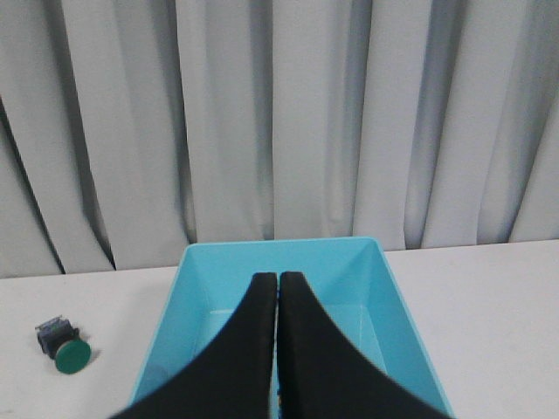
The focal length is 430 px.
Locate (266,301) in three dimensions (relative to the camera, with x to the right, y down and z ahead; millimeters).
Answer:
(-2, 23, 95)

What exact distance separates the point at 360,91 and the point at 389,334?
31.0 cm

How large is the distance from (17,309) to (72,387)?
191 mm

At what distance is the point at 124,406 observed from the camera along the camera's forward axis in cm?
45.4

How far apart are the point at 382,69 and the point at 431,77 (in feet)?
0.25

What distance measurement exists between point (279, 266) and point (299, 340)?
0.47 meters

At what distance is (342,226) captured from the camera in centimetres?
67.5

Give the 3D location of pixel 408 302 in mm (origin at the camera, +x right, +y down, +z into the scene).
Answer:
(177, 139, 582)

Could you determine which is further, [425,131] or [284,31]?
[425,131]

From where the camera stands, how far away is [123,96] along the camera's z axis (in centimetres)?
53.1

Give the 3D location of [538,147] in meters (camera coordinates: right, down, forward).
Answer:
(0.379, -0.076, 0.629)

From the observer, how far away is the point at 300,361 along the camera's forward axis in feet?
0.23

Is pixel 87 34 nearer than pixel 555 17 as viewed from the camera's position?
Yes

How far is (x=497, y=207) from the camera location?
67.5cm

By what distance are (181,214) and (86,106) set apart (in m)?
0.19

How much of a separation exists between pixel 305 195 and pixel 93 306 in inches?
13.12

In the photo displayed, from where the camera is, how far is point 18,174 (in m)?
0.58

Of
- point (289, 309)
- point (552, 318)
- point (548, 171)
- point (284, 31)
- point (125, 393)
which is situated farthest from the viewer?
point (548, 171)

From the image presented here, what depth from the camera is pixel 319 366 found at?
69 mm

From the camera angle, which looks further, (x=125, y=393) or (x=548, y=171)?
(x=548, y=171)

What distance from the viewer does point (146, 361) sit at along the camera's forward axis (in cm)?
36.4

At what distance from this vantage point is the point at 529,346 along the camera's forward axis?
507mm

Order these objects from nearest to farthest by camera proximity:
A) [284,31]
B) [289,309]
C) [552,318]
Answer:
[289,309] → [284,31] → [552,318]
